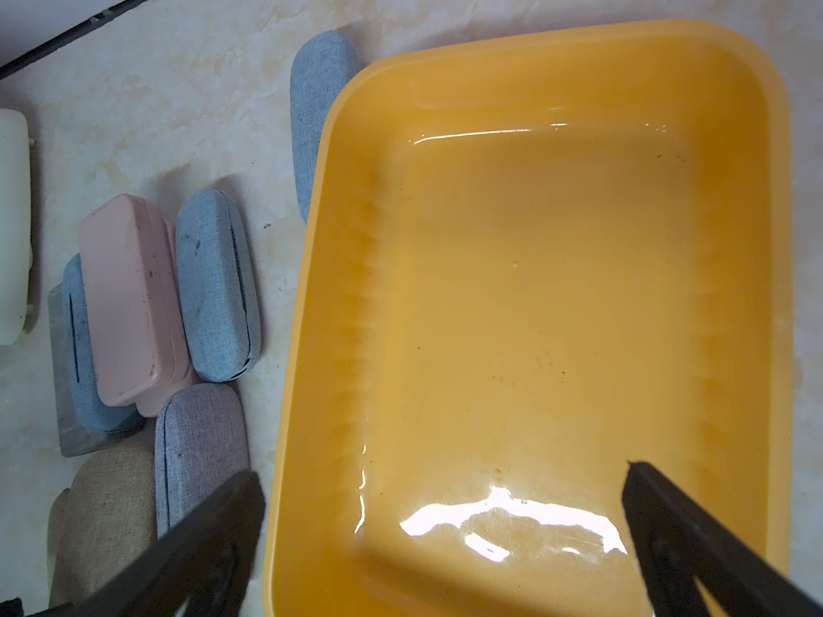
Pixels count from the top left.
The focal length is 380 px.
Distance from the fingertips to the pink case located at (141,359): 12 inches.
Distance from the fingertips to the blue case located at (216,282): 12 inches.
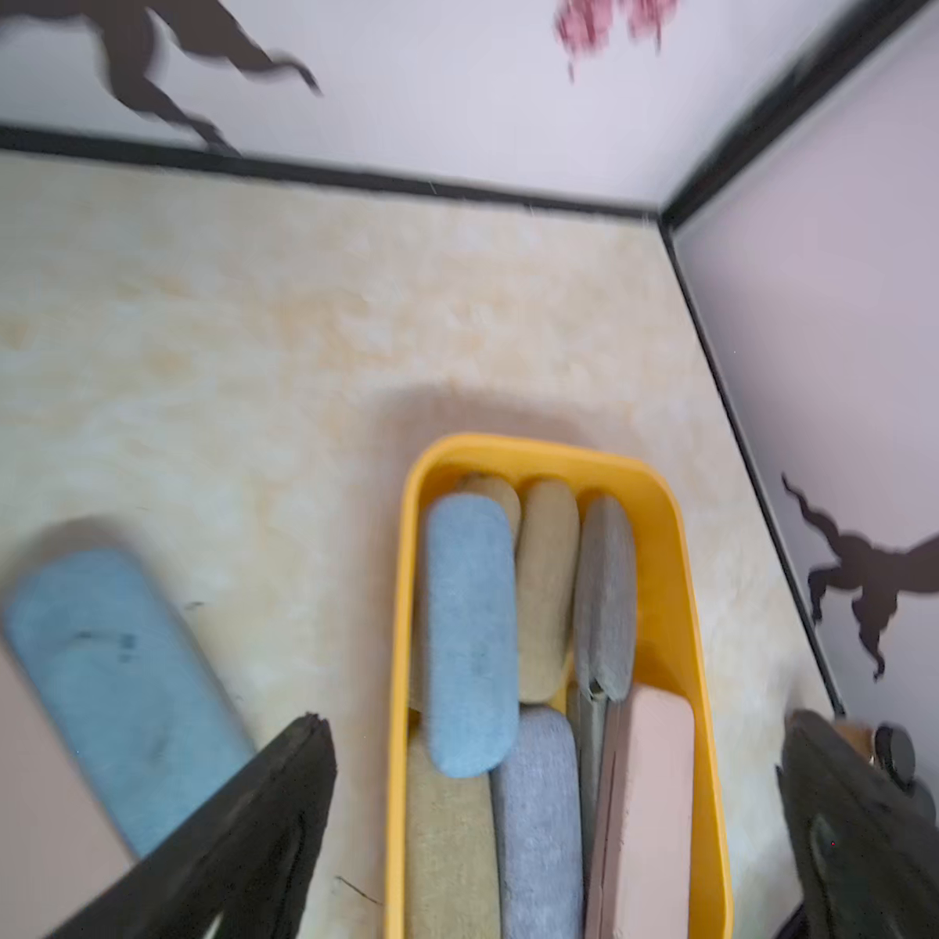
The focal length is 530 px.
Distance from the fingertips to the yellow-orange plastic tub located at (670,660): 16 inches.
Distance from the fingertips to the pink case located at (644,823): 13 inches.
